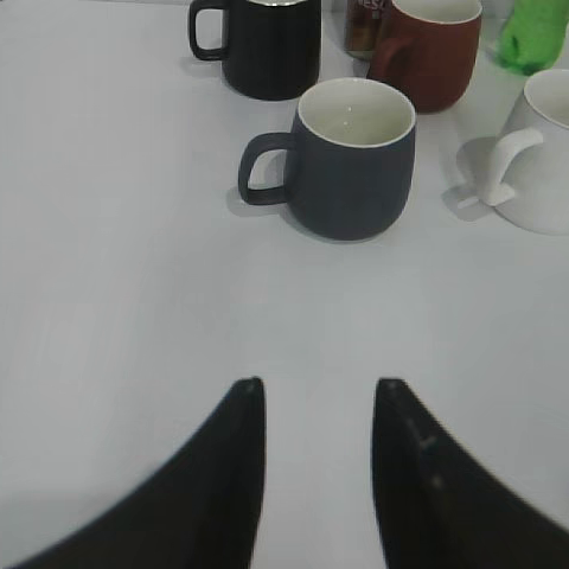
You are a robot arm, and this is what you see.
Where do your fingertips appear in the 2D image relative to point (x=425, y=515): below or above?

Above.

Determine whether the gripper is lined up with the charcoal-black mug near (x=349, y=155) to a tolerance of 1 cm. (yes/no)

No.

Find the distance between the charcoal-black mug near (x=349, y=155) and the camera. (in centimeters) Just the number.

35.2

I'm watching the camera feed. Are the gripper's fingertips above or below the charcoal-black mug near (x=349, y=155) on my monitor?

Below.

